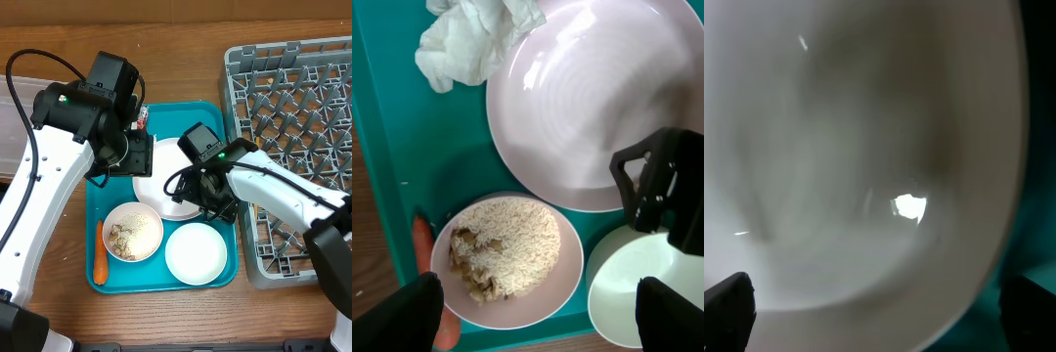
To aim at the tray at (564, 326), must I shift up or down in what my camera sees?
down
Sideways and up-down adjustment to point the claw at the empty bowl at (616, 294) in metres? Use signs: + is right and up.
(0.074, -0.166)
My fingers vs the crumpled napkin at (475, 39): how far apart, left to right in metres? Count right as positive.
-0.044
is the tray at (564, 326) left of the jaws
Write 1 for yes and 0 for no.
0
